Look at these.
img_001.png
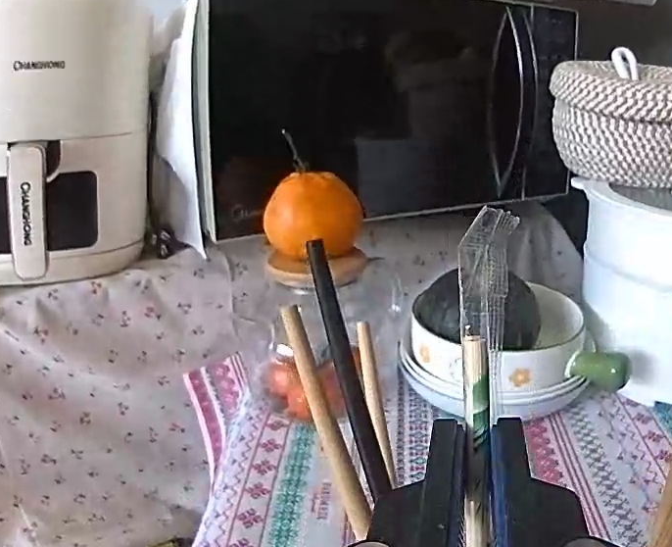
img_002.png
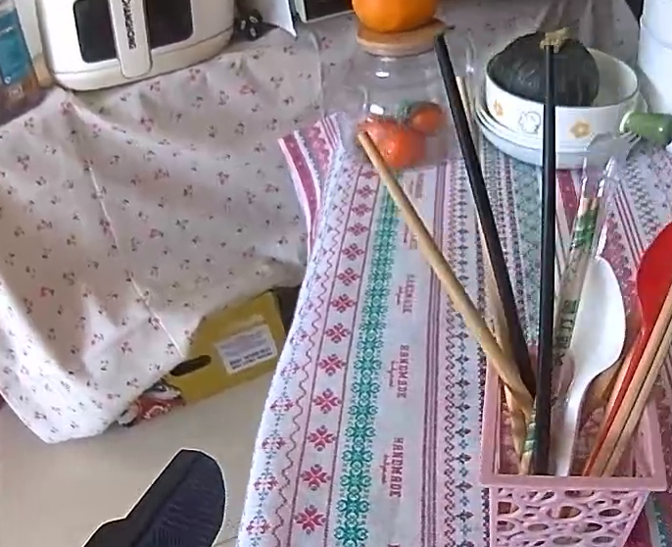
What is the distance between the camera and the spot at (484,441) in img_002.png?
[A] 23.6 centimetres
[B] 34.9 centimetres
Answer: [A] 23.6 centimetres
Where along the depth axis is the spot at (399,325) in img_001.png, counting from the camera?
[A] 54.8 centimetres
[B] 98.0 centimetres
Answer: [A] 54.8 centimetres
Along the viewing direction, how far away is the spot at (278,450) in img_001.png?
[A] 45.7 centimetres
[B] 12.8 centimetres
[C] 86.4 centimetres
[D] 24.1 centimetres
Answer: [A] 45.7 centimetres
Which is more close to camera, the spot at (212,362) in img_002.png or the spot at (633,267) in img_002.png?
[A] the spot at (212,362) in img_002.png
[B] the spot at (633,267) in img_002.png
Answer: [B] the spot at (633,267) in img_002.png
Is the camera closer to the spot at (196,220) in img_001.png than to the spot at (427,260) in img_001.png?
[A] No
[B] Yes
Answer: [B] Yes
